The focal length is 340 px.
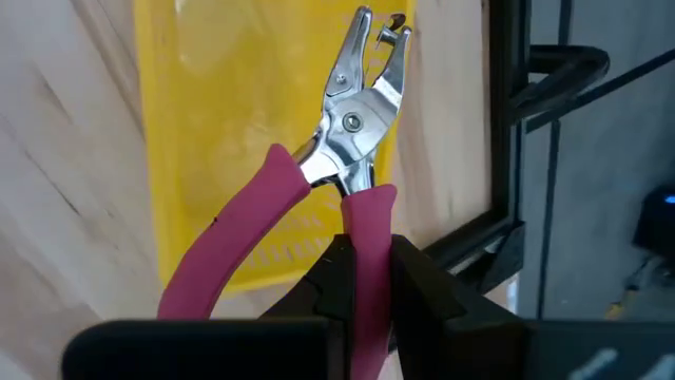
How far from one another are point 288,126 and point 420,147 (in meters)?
0.111

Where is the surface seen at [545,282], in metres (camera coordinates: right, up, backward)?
(1.428, -0.628, -2.339)

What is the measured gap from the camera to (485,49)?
10.37 inches

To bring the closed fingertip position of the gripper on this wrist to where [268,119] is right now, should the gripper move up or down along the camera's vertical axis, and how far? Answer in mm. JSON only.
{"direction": "up", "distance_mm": 61}

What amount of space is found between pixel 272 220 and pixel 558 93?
0.863 feet

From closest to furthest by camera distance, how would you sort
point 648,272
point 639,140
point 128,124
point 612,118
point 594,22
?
point 128,124, point 594,22, point 612,118, point 639,140, point 648,272

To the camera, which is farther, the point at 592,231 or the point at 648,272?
the point at 648,272

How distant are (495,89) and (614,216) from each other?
290.1cm

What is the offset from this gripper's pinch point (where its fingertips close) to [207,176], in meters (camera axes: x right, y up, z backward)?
(-0.087, 0.027, -0.089)

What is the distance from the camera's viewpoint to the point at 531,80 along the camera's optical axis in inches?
11.14

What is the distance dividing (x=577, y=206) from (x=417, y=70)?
242.9 cm

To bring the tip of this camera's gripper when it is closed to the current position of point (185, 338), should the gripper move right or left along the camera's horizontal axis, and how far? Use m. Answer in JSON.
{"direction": "left", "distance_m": 0.026}

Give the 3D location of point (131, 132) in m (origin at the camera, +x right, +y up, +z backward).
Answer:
(-0.106, 0.030, -0.173)

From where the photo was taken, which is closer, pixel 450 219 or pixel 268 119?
pixel 268 119

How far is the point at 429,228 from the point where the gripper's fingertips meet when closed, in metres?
0.209

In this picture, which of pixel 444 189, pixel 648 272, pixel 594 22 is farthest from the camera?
pixel 648 272

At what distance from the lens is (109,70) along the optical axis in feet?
0.525

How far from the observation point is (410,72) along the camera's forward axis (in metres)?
0.238

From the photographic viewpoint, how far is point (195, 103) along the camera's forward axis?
0.181 meters

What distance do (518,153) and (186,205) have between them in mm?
269

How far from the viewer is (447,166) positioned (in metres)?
0.288

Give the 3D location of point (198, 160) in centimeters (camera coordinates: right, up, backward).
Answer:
(-7.9, 1.7, -19.2)

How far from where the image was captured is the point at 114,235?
18.6 centimetres

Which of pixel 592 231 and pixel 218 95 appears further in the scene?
pixel 592 231

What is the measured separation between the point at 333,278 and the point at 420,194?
222 mm

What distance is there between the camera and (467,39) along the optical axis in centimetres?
25.2

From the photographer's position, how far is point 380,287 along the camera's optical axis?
0.091 m
